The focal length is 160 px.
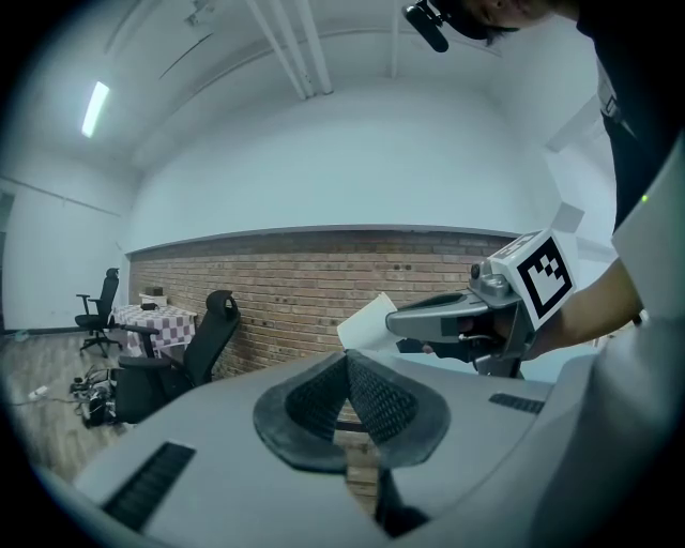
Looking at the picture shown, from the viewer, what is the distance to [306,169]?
3.134ft

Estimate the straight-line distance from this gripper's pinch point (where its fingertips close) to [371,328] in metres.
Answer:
0.086

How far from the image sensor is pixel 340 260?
3.336ft

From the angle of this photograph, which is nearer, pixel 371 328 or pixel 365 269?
pixel 371 328

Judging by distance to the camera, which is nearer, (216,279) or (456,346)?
(456,346)

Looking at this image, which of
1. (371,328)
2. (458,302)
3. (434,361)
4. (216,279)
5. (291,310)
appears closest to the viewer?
(458,302)

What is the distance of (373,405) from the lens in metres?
0.075

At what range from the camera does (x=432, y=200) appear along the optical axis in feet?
2.689

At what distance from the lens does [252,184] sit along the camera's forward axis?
1.018 m

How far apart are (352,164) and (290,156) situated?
1.531 ft

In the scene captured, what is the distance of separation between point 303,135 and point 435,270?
134.3 cm

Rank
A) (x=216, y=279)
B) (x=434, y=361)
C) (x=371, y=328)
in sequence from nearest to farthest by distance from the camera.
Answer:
(x=371, y=328), (x=434, y=361), (x=216, y=279)

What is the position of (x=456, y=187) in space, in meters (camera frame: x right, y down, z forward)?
(0.684, -0.510, 0.800)

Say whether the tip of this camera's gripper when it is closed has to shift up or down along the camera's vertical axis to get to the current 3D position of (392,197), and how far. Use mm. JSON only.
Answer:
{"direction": "up", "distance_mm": 480}

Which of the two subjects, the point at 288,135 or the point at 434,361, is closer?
the point at 434,361

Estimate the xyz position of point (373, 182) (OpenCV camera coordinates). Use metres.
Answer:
(0.174, -0.531, 0.881)

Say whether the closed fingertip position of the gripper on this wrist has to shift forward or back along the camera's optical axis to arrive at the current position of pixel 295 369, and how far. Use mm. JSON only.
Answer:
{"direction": "back", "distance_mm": 33}

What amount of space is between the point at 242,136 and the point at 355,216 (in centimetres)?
141.9

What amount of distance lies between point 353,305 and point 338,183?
756 millimetres

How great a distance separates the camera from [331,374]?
0.087 metres

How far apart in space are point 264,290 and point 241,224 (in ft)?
1.647

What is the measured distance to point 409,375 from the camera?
0.219 feet

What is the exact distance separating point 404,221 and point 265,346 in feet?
4.060

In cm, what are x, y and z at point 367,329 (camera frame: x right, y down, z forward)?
(3.0, 7.1, 19.3)

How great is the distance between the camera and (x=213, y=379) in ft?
3.670

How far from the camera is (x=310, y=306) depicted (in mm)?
1023

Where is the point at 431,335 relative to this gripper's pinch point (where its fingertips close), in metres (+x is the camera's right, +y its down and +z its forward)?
(0.080, 0.010, 0.034)
